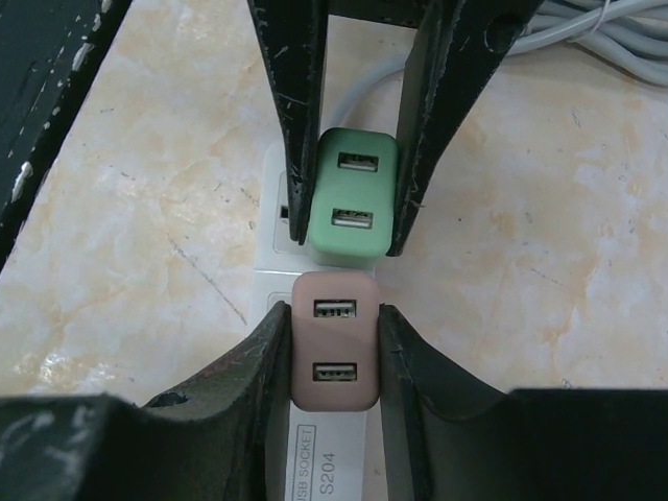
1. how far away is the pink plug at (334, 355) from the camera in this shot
3.9 inches
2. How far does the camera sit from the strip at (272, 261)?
8.4 inches
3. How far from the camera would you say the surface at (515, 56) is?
9.3 inches
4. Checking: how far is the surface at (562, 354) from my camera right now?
8.6 inches
